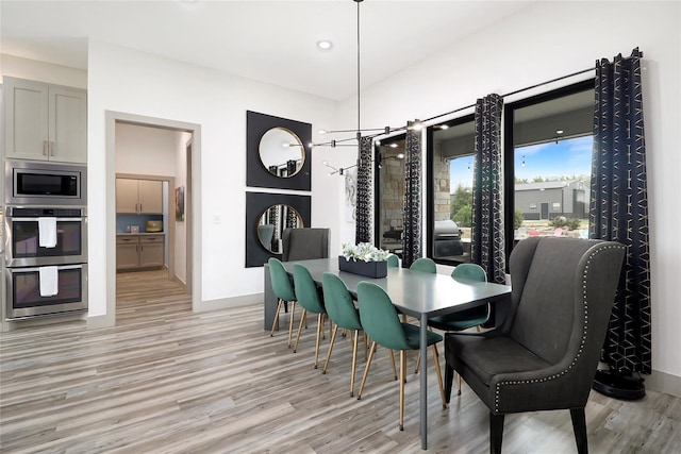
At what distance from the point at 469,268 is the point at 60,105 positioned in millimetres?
4913

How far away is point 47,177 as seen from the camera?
151 inches

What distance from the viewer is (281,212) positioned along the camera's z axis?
5.21 m

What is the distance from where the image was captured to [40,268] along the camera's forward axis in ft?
12.5

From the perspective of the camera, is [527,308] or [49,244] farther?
[49,244]

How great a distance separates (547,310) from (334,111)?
4.83 metres

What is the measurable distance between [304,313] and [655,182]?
2961 millimetres

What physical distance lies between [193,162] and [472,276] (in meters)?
3.77

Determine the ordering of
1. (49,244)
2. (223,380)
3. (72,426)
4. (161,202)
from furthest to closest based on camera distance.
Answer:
(161,202)
(49,244)
(223,380)
(72,426)

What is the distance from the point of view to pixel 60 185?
12.8ft

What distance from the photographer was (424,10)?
10.5 ft

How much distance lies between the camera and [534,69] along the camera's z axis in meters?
3.05

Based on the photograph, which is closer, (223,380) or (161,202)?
(223,380)

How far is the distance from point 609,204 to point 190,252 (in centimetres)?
462

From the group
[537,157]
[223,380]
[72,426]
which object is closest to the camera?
[72,426]

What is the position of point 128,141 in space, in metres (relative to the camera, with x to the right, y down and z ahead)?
(-4.15, -1.66, 6.48)

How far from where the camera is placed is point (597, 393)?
7.75 feet

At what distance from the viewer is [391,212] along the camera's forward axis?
5137 millimetres

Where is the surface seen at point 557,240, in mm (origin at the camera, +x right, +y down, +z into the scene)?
(1299, 83, 1987)

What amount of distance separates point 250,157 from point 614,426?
470 centimetres

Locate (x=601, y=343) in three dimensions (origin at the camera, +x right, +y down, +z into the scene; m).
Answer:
(1.26, 0.57, 1.60)

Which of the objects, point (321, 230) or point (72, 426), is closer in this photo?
point (72, 426)

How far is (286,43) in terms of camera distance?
383 cm
